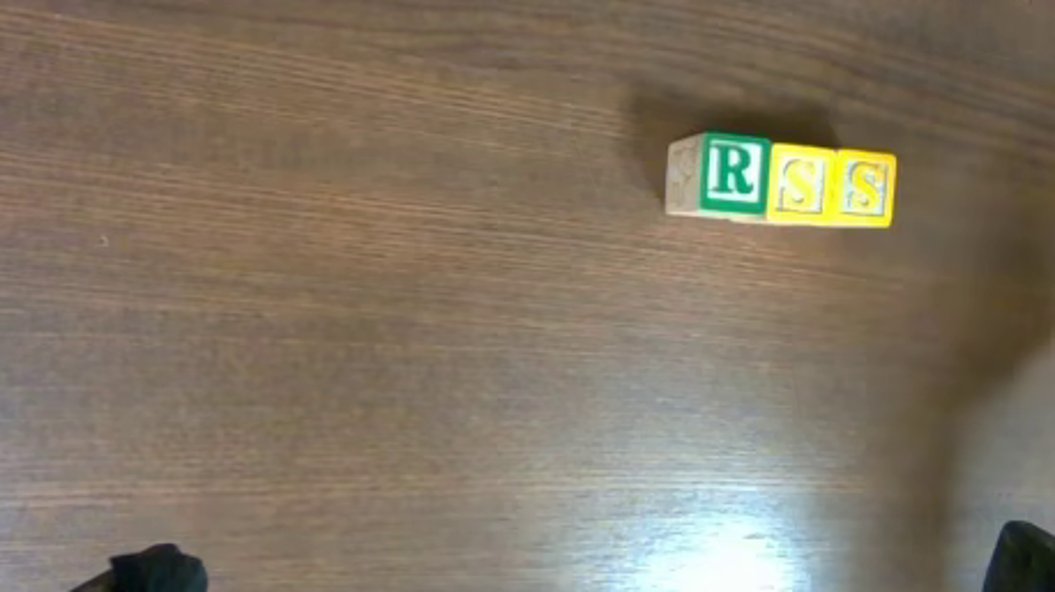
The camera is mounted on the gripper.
Horizontal centring requires the green-marked cube near x=717, y=183 to move toward the left.
Toward the green-marked cube near x=717, y=183, the yellow-faced cube near x=805, y=167 needs a camera-frame move of 3.7 cm left, 0.8 cm down and 1.0 cm back.
